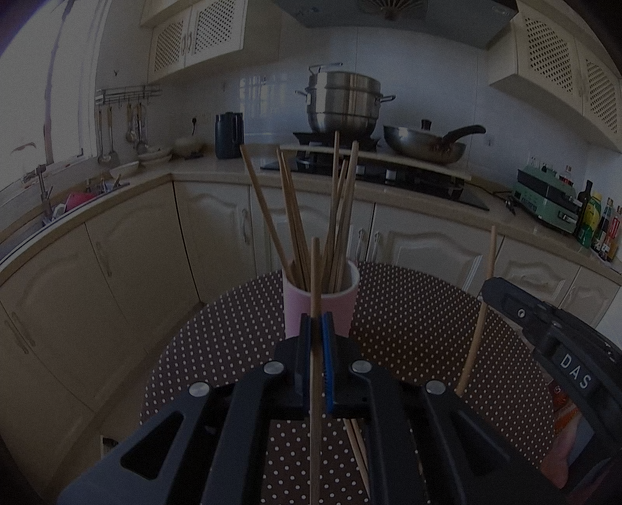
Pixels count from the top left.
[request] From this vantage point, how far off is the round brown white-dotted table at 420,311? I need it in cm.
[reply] ~36.0 centimetres
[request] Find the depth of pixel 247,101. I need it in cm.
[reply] ~114.7 centimetres
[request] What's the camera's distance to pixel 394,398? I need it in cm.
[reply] ~6.1 centimetres
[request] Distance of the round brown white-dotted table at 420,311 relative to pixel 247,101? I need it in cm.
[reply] ~140.0 centimetres
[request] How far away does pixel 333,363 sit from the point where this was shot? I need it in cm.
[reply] ~8.0 centimetres
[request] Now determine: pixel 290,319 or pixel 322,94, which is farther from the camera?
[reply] pixel 322,94
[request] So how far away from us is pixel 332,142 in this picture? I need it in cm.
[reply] ~74.1 centimetres
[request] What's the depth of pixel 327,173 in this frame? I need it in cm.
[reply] ~73.9 centimetres
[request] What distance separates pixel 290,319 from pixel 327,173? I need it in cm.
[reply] ~59.4 centimetres
